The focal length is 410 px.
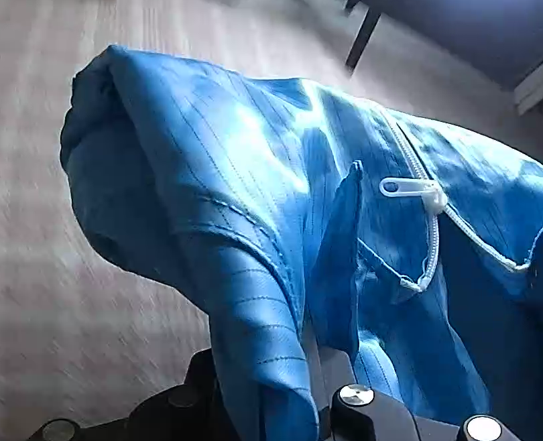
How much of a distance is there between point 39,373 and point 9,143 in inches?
7.06

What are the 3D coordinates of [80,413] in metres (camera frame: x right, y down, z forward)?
(-0.120, 0.123, 0.220)

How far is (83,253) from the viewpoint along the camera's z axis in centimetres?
27.3

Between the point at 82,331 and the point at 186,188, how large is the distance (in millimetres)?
223

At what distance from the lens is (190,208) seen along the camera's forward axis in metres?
0.070

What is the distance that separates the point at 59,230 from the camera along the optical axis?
10.66 inches

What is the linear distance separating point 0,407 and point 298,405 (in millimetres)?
235

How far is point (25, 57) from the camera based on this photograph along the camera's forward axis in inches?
12.49

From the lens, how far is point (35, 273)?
247mm

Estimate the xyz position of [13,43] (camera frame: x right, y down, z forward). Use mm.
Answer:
(-251, -168, 315)

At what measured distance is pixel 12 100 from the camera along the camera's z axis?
0.960 feet

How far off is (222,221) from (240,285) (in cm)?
1.1

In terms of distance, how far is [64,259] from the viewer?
0.863 ft

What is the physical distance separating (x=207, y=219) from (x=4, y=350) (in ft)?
0.752

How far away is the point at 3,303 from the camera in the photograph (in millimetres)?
226

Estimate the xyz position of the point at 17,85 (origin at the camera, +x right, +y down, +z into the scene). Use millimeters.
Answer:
(-226, -117, 301)

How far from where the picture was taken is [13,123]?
0.285m
